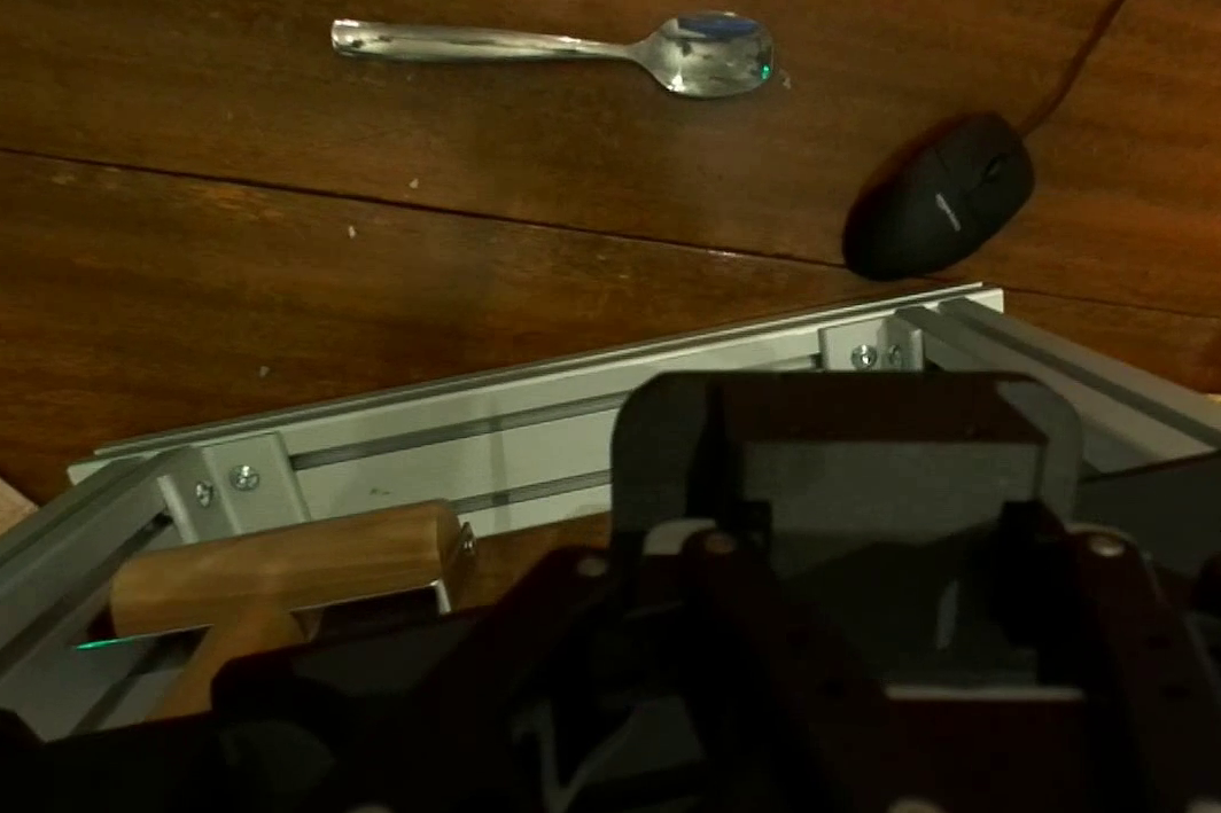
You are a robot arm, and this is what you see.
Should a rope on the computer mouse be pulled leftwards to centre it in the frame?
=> Yes.
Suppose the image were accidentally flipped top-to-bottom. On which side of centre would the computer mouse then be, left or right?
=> Right.
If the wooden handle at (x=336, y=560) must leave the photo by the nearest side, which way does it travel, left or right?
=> Left.
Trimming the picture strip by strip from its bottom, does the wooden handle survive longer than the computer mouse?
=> No.
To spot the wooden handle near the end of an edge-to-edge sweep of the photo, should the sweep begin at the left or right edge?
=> Right.
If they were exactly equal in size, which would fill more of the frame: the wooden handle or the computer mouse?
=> The wooden handle.
